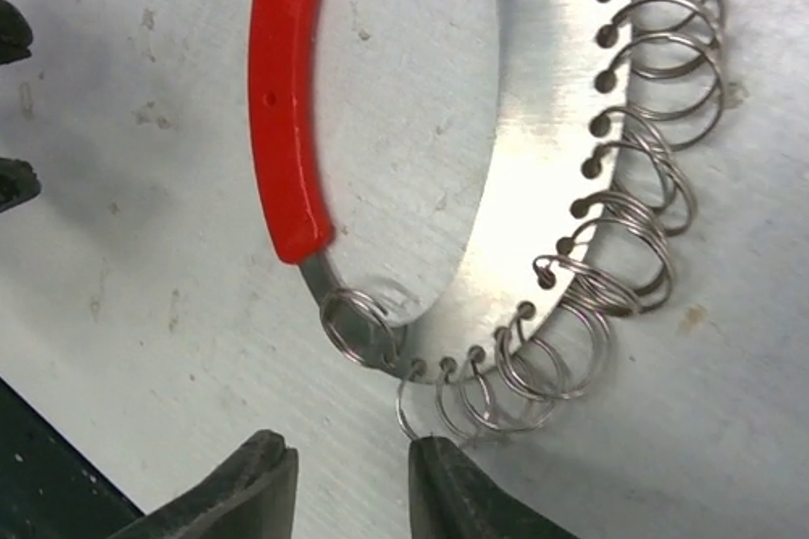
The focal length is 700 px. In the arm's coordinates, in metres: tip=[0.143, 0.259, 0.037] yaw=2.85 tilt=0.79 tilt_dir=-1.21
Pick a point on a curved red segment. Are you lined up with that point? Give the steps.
Curved red segment: at (285, 12)
Spot straight below the gripper: (422, 399)
Gap right in the image ~ -0.038 m
Gap up in the image ~ 0.094 m
Image right, in the arm's axes = (cos(yaw), sin(yaw)) = (cos(2.85), sin(2.85)) = (-0.958, 0.287)
Image up, in the arm's axes = (-sin(yaw), cos(yaw)) = (-0.287, -0.958)
Move = gap right * image right + gap up * image up = -0.038 * (-0.958, 0.287) + 0.094 * (-0.287, -0.958) = (0.009, -0.101) m
Target = tip + move = (0.143, 0.259) + (0.009, -0.101) = (0.152, 0.158) m
Length of the move = sqrt(0.009**2 + (-0.101)**2) = 0.101 m
Lined up (within 0.02 m)? 0.101 >= 0.02, so no
